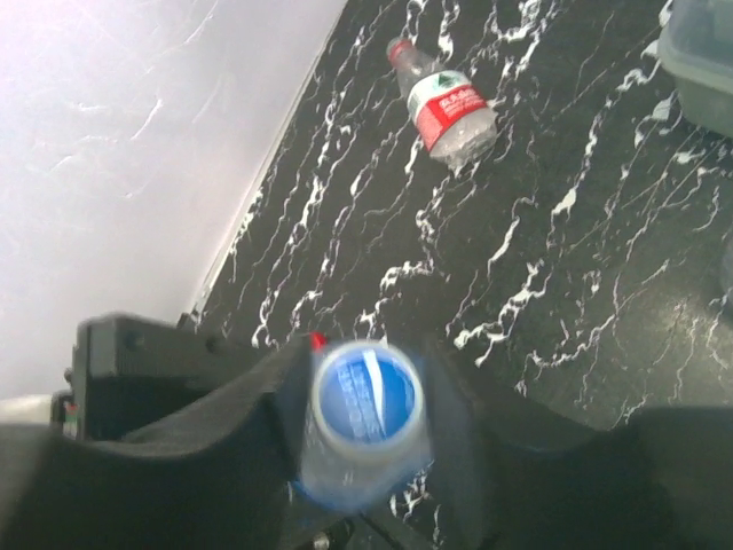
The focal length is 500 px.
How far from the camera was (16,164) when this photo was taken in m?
0.52

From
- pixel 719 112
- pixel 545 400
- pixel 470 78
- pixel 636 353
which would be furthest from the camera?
pixel 470 78

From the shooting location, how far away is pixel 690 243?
400 millimetres

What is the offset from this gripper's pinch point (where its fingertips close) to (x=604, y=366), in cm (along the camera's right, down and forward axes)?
(20.2, 5.7, 26.7)

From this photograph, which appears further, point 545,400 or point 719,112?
point 545,400

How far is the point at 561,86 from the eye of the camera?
48.2cm

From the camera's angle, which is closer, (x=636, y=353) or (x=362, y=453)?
(x=362, y=453)

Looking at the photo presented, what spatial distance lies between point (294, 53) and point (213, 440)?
701mm

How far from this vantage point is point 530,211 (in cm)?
47.5

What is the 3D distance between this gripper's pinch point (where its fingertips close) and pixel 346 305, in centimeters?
41.8

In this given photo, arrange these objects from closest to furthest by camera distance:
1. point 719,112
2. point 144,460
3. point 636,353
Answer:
1. point 144,460
2. point 719,112
3. point 636,353

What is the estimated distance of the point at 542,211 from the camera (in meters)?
0.47

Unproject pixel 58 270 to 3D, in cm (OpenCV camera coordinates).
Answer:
(-36.7, -0.5, 59.4)

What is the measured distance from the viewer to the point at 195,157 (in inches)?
26.04

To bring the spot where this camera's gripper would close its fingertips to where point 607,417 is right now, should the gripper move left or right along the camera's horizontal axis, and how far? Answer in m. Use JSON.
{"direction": "right", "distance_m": 0.201}

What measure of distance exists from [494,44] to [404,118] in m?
0.12

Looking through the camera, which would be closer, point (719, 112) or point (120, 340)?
point (120, 340)

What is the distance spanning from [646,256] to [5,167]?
2.039ft

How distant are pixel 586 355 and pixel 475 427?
15.40 inches

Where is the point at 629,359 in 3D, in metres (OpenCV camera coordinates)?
(0.219, 0.070, 0.407)

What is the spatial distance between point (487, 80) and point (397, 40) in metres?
0.11

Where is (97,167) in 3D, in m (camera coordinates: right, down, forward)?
(-0.310, -0.124, 0.577)

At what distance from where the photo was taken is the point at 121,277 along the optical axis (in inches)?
25.98

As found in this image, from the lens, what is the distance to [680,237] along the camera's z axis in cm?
40.4

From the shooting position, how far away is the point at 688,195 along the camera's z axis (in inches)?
15.99

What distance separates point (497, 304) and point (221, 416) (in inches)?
16.46

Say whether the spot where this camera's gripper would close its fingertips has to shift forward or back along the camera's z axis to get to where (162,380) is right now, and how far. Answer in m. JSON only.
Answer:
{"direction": "forward", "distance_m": 0.039}
